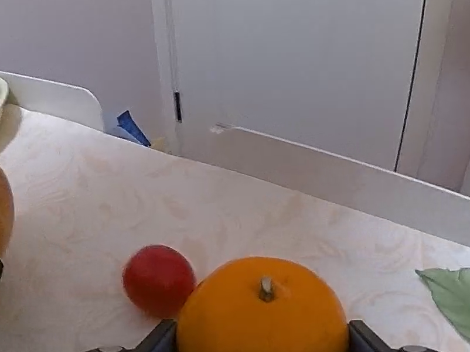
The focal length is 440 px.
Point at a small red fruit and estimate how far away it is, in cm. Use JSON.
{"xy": [159, 280], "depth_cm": 18.3}
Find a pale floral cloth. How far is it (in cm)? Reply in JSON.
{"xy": [89, 216], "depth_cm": 24.6}
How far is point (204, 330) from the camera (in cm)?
11.9
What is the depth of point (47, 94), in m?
0.33
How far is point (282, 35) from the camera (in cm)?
110.5
